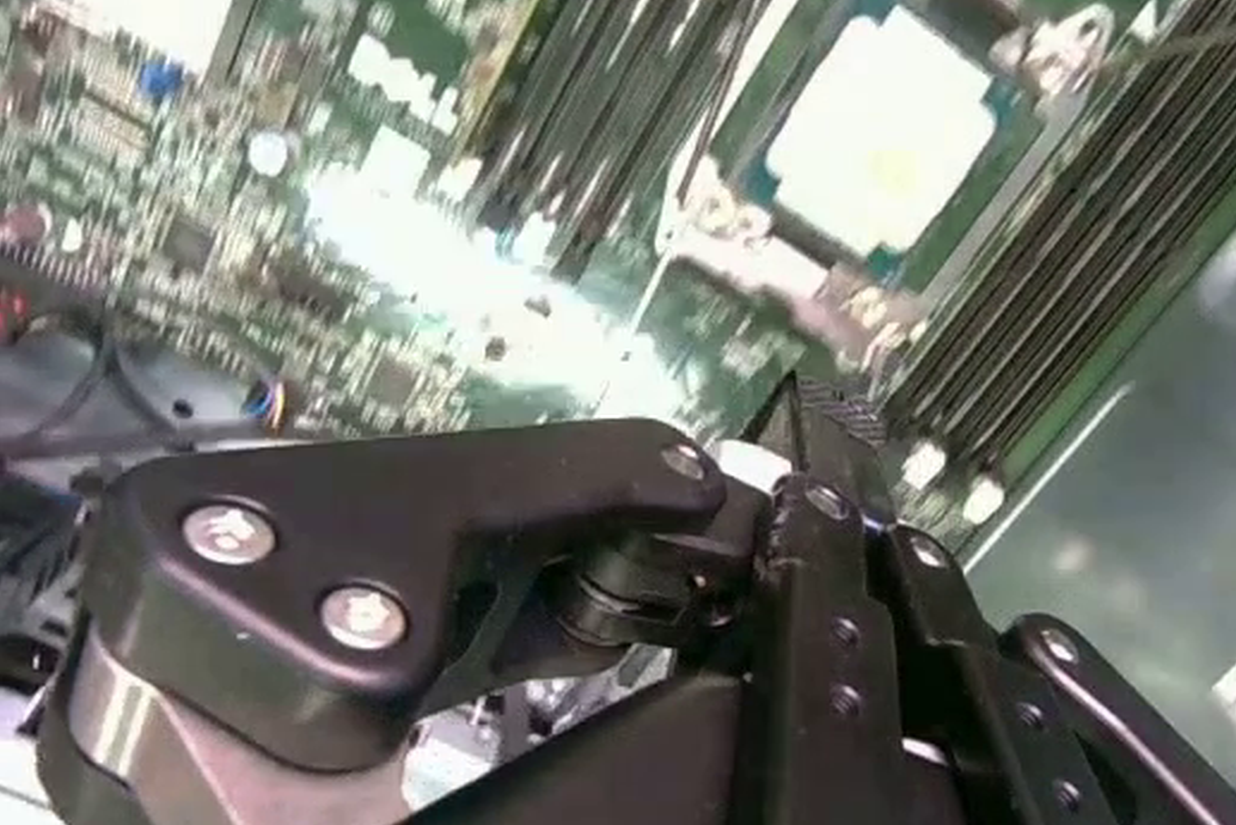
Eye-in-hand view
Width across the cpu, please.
4.4 cm

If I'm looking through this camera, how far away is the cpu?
22.4 cm

